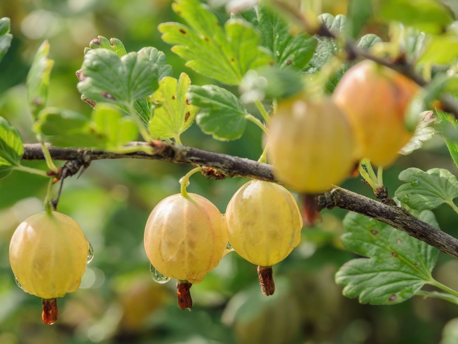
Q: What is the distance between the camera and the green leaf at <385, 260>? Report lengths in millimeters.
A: about 242 mm
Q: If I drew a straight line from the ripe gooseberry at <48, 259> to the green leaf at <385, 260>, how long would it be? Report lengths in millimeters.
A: about 89 mm
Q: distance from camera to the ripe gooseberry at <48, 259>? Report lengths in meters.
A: about 0.205 m
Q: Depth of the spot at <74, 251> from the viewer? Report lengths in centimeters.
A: about 20.8 cm
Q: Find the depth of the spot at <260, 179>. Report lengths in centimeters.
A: about 20.6 cm
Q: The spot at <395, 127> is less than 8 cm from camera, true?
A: no
